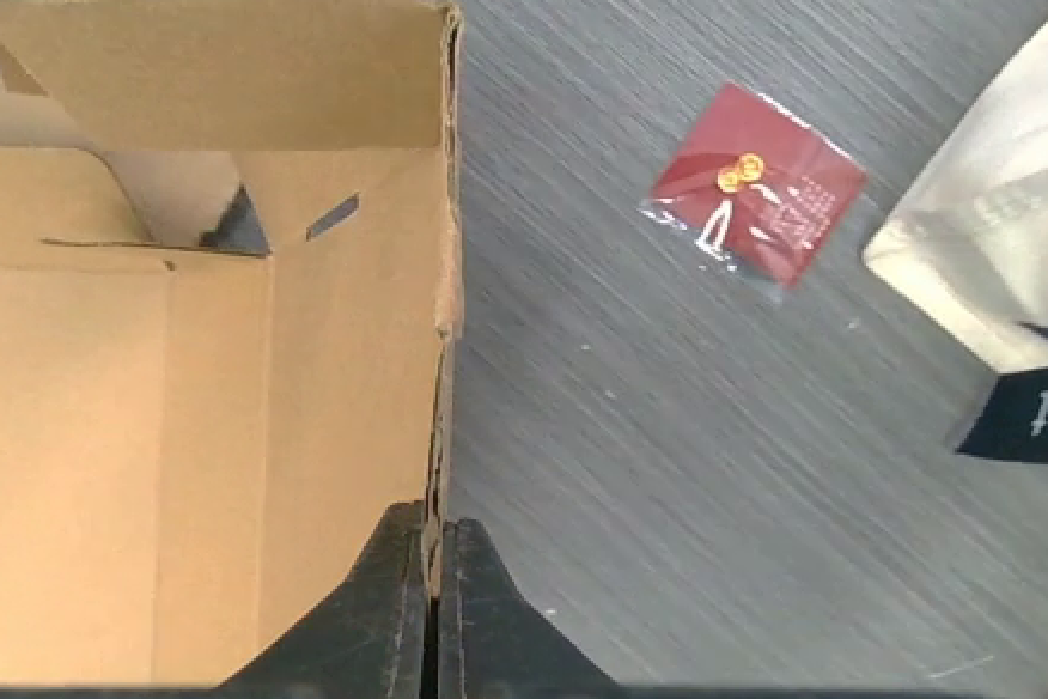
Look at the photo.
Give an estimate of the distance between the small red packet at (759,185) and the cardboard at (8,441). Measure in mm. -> 311mm
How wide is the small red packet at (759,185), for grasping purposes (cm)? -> 6.9cm
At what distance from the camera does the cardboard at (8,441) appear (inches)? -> 13.9in
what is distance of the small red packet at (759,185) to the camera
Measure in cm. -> 37.8cm
